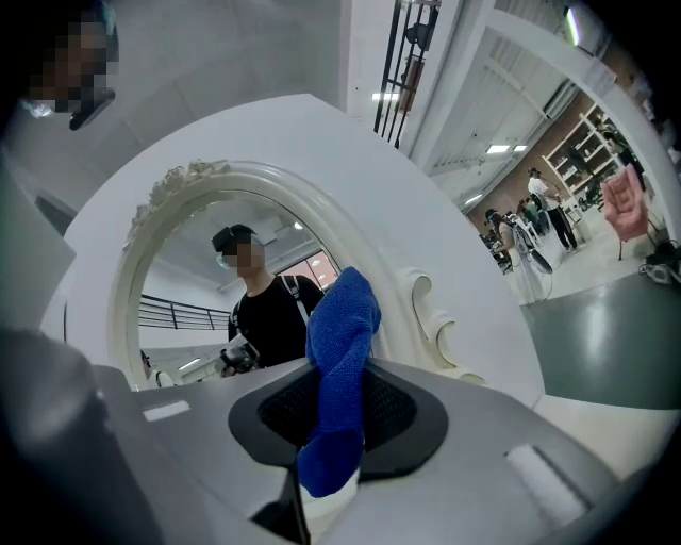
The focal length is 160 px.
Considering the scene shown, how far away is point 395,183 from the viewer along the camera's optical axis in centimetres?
27.8

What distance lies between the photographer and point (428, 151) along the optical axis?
67.19 inches

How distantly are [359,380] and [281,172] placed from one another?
0.28 metres

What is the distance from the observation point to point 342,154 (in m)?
0.30

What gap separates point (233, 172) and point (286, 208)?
0.13m

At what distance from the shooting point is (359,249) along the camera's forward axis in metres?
0.20

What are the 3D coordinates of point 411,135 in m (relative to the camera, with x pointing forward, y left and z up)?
(1.688, -0.964, 1.885)

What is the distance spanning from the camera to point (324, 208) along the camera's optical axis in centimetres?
20.6

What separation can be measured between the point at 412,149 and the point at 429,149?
10.50 inches

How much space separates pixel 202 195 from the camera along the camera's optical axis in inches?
9.79

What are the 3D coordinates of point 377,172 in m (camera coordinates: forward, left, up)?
(0.285, -0.073, 0.200)

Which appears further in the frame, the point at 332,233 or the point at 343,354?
the point at 332,233

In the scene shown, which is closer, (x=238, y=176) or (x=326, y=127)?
(x=238, y=176)

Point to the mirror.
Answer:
(202,310)

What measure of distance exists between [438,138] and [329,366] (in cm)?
260.6

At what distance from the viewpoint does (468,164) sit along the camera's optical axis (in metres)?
2.50

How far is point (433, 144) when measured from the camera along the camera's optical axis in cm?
156.5

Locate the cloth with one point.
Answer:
(342, 362)

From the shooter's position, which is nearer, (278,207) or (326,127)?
(278,207)
